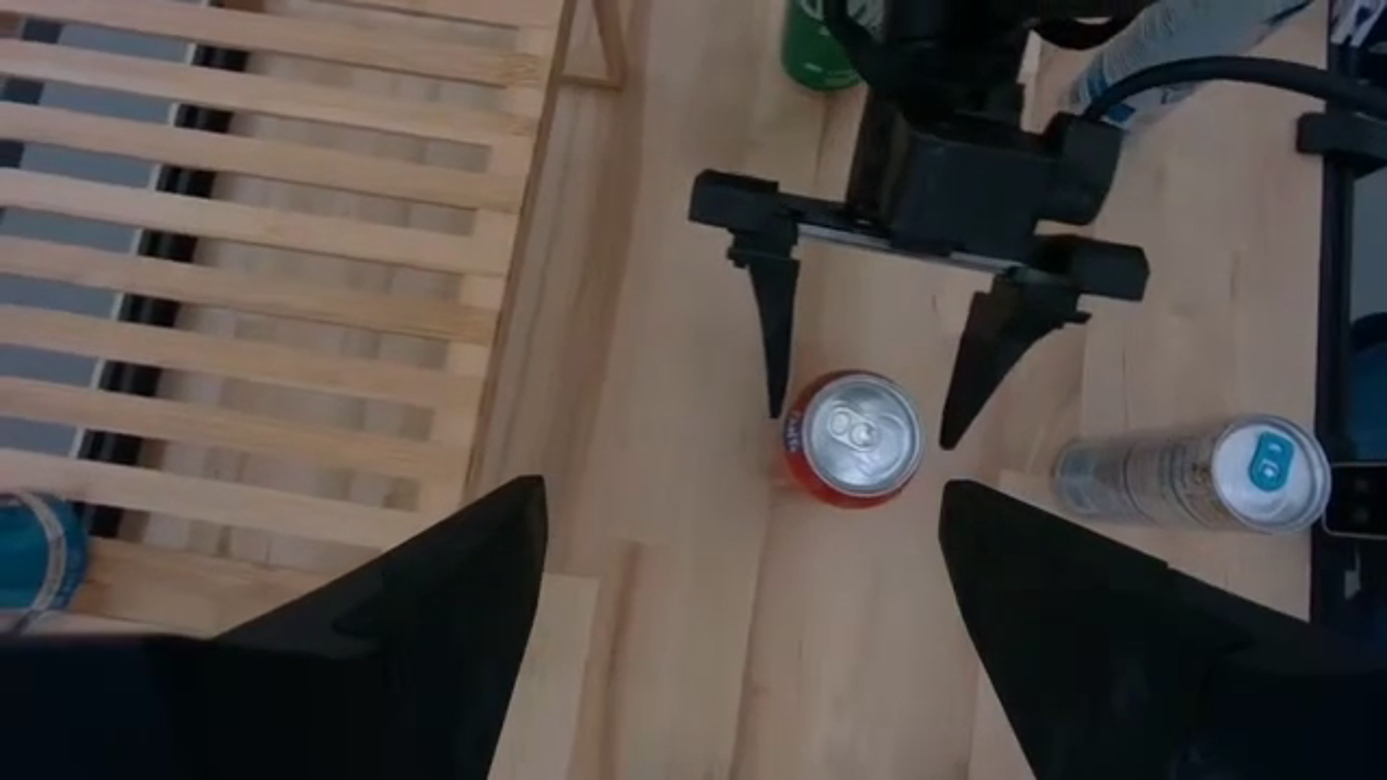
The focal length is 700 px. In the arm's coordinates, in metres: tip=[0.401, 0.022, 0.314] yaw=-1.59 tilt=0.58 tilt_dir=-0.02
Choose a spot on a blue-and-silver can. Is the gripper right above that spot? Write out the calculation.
Blue-and-silver can: at (1229, 475)
Going straight down, the gripper lands at: (717, 551)
Error right in the image ≈ 0.219 m
Error up in the image ≈ 0.029 m
Image right, in the arm's axes = (cos(yaw), sin(yaw)) = (cos(-1.59), sin(-1.59)) = (-0.019, -1.000)
Image up, in the arm's axes = (-sin(yaw), cos(yaw)) = (1.000, -0.019)
Move = error right × image right + error up × image up = 0.219 × (-0.019, -1.000) + 0.029 × (1.000, -0.019) = (0.025, -0.220) m
New position = tip + move = (0.401, 0.022) + (0.025, -0.220) = (0.426, -0.198) m
Length of the move = √(0.025² + (-0.220)²) = 0.221 m
Lined up (within 0.02 m)? 0.221 ≥ 0.02, so no
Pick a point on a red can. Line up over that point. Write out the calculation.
Red can: at (850, 434)
Going straight down, the gripper lands at: (717, 551)
Error right in the image ≈ 0.057 m
Error up in the image ≈ 0.048 m
Image right, in the arm's axes = (cos(yaw), sin(yaw)) = (cos(-1.59), sin(-1.59)) = (-0.019, -1.000)
Image up, in the arm's axes = (-sin(yaw), cos(yaw)) = (1.000, -0.019)
Move = error right × image right + error up × image up = 0.057 × (-0.019, -1.000) + 0.048 × (1.000, -0.019) = (0.047, -0.058) m
New position = tip + move = (0.401, 0.022) + (0.047, -0.058) = (0.448, -0.036) m
Length of the move = √(0.047² + (-0.058)²) = 0.075 m
Lined up before moving (within 0.02 m)? 0.075 ≥ 0.02, so no
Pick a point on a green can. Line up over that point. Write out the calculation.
Green can: at (815, 63)
Going straight down, the gripper lands at: (717, 551)
Error right in the image ≈ 0.062 m
Error up in the image ≈ 0.293 m
Image right, in the arm's axes = (cos(yaw), sin(yaw)) = (cos(-1.59), sin(-1.59)) = (-0.019, -1.000)
Image up, in the arm's axes = (-sin(yaw), cos(yaw)) = (1.000, -0.019)
Move = error right × image right + error up × image up = 0.062 × (-0.019, -1.000) + 0.293 × (1.000, -0.019) = (0.292, -0.068) m
New position = tip + move = (0.401, 0.022) + (0.292, -0.068) = (0.693, -0.046) m
Length of the move = √(0.292² + (-0.068)²) = 0.300 m
Lined up before moving (within 0.02 m)? 0.300 ≥ 0.02, so no
